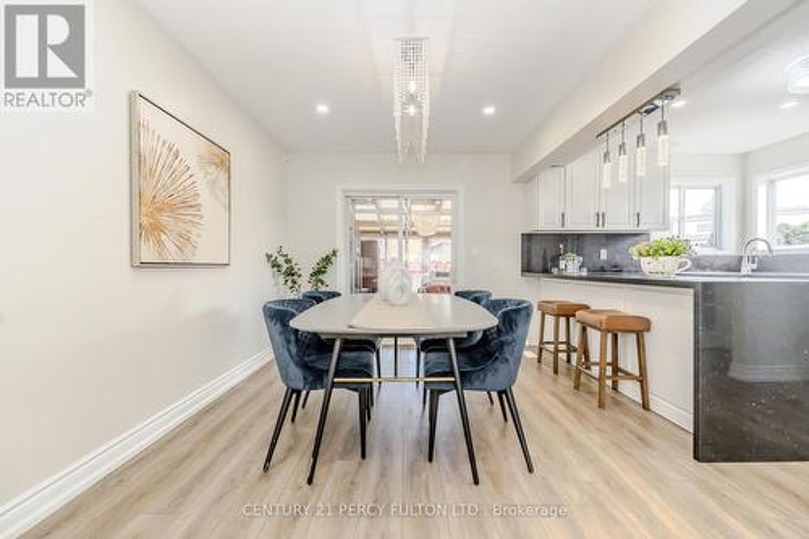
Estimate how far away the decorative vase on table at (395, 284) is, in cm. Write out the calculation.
Opposite edges: (395, 258), (395, 305)
True size ≈ 31.8 cm
Apparent size = 305 − 258 = 47 px
Focal length ≈ 370 px
Distance = focal length × true size / apparent size = 370 × 31.8 / 47 = 250.3 cm
